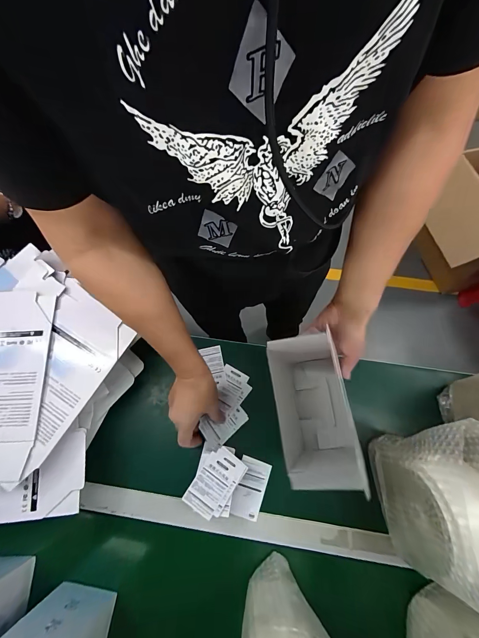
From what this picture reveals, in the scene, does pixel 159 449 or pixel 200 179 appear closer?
pixel 200 179

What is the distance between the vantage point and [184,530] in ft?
1.882

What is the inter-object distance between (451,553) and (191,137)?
49.8 centimetres

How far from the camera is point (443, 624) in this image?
0.366 meters

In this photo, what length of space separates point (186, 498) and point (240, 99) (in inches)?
20.31

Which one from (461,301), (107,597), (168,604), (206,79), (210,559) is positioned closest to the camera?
(206,79)

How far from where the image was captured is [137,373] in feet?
1.776

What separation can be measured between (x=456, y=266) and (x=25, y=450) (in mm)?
1454

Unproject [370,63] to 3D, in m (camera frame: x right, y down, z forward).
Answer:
(0.081, -0.158, 0.172)

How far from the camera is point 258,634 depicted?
1.114 ft

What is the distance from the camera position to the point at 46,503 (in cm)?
43.9

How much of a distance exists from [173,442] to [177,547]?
0.197 meters

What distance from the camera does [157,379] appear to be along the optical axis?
1.844 feet

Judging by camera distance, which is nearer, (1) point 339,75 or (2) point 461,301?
(1) point 339,75

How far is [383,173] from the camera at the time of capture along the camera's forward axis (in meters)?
0.333

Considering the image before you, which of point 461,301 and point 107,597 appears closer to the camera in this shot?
point 107,597

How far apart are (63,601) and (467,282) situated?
1620 mm

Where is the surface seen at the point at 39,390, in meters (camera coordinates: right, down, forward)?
(-0.324, 0.116, 0.449)

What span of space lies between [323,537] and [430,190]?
0.541 metres

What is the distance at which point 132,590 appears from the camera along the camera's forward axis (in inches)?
19.22

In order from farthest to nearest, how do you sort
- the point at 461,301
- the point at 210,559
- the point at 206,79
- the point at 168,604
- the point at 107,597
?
the point at 461,301
the point at 210,559
the point at 168,604
the point at 107,597
the point at 206,79

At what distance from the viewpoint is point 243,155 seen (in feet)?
0.664

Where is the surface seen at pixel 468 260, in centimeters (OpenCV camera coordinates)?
(89.2, -22.6, 108.1)
